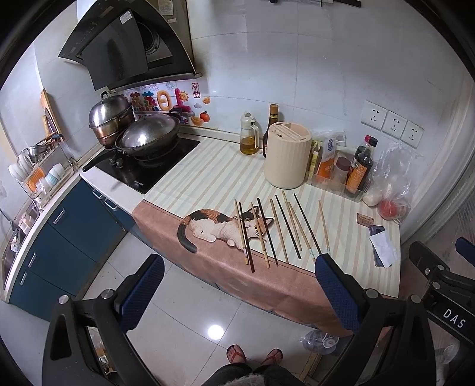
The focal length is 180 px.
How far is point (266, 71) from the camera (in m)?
0.539
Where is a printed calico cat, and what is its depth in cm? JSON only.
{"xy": [220, 227], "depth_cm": 55.1}
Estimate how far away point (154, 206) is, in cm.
61.8
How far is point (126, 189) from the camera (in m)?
0.687
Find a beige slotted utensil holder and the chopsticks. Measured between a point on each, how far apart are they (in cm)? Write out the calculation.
Beige slotted utensil holder: at (286, 156), depth ≈ 53.6 cm
Chopsticks: at (278, 228), depth ≈ 53.5 cm
Difference in the image plane ≈ 22.3 cm
Depth difference = 53.6 - 53.5 = 0.1 cm
Straight-line distance = sqrt(difference in the image plane^2 + depth difference^2) = sqrt(22.3^2 + 0.1^2) = 22.3 cm
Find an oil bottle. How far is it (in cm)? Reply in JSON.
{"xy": [248, 138], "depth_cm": 72.8}
